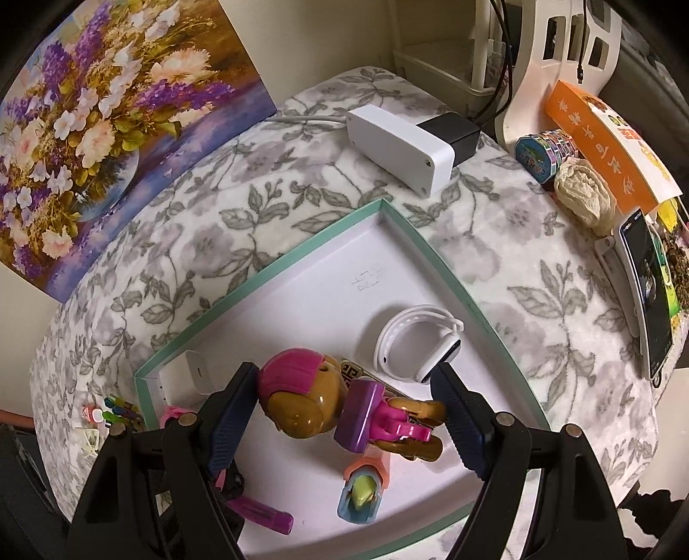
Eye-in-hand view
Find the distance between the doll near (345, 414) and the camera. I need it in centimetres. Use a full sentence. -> From where the picture was taken, the doll near (345, 414) is about 9.3 cm away.
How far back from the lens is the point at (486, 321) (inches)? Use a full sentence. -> The point at (486, 321) lies at roughly 6.0 in from the camera.
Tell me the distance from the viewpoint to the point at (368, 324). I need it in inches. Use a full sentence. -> Relative to the camera, the point at (368, 324) sits at a depth of 7.7 in.
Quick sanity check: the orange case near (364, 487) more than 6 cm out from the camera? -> Yes.
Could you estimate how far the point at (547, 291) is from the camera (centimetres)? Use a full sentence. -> The estimated depth of the point at (547, 291) from the camera is 17.3 cm.
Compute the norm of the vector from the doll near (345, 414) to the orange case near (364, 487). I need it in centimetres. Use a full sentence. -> The straight-line distance between the doll near (345, 414) and the orange case near (364, 487) is 5.1 cm.
